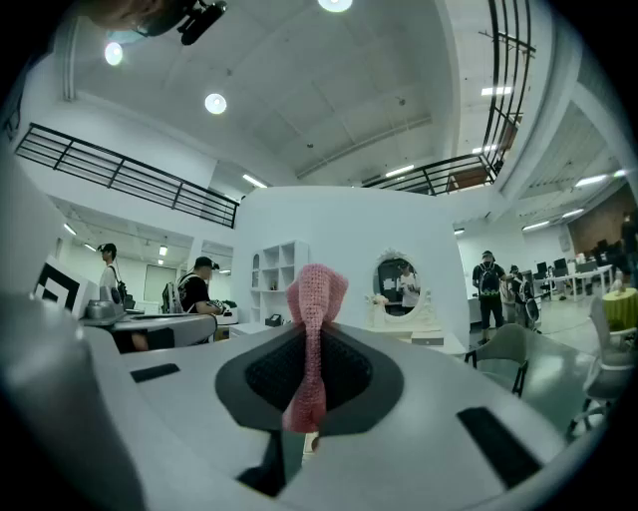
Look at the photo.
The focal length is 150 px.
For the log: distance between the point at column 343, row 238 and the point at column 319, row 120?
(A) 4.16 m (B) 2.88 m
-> (A) 4.16 m
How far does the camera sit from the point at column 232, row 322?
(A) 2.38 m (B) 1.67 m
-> (A) 2.38 m
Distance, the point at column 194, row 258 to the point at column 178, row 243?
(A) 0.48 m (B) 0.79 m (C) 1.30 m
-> (B) 0.79 m
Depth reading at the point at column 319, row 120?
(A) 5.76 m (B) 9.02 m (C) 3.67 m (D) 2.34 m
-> (C) 3.67 m
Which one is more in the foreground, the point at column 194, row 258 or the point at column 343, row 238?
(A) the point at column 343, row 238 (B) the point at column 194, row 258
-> (A) the point at column 343, row 238
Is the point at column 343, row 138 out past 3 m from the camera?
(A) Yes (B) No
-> (A) Yes
